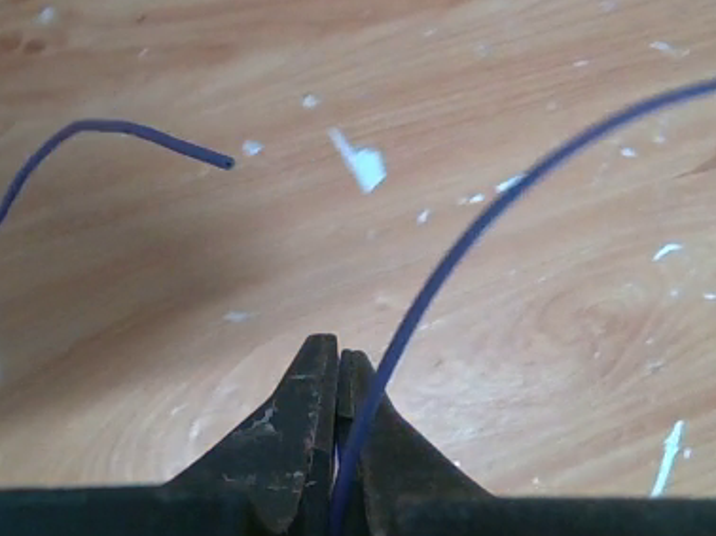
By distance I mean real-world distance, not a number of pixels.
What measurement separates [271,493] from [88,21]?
0.120m

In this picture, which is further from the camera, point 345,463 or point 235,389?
point 235,389

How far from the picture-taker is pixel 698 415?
234 mm

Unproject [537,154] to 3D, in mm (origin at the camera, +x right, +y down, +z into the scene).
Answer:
(48, -30, 199)

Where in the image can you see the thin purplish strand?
(476, 232)

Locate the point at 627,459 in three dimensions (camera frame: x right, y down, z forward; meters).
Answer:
(0.082, 0.058, 0.227)

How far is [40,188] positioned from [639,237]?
0.526ft

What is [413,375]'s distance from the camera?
0.196 m

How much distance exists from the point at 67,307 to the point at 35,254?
0.014 metres

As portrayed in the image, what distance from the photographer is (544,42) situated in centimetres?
19.4

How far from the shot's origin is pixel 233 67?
0.549 feet

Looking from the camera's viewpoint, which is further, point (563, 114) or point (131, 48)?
point (563, 114)

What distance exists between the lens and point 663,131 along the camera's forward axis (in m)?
0.212

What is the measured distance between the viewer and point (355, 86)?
0.584 feet

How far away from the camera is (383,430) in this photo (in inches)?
3.84

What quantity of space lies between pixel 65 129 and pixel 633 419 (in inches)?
7.01

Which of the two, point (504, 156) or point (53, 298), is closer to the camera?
point (53, 298)

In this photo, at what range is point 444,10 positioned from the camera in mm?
183
